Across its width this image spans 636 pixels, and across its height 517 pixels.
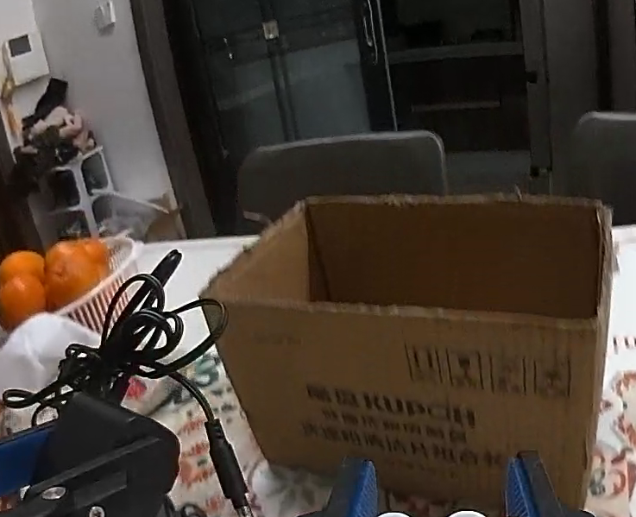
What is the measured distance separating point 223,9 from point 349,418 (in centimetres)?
169.8

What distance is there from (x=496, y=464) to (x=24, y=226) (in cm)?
210.5

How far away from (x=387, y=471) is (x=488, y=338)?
0.137m

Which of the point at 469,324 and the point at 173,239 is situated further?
the point at 173,239

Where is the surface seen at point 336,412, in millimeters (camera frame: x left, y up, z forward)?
(-9, -91, 307)

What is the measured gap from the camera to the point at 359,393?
0.288 metres

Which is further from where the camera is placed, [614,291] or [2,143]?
[2,143]

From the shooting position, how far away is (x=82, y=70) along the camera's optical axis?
186.6cm

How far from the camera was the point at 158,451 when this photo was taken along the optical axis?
0.489 ft

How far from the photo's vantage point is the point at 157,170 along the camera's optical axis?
1.931m

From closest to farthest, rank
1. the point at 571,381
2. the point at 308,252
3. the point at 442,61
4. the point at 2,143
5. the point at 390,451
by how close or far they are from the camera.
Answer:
the point at 571,381 → the point at 390,451 → the point at 308,252 → the point at 2,143 → the point at 442,61

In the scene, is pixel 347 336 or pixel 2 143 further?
pixel 2 143

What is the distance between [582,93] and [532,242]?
135.9 cm

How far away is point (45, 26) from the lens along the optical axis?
1845mm

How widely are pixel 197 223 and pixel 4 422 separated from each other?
1625mm

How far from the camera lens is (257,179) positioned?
2.923 ft

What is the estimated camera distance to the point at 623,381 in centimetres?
36.0

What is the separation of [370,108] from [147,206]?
0.863 metres

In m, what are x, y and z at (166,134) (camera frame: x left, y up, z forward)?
(0.559, 0.451, 1.840)

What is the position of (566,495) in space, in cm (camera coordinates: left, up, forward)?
(-13.7, -13.4, 25.5)

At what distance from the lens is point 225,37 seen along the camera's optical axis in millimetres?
1713

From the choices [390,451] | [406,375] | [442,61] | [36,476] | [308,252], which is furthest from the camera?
[442,61]

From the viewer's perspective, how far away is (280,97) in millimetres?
1739
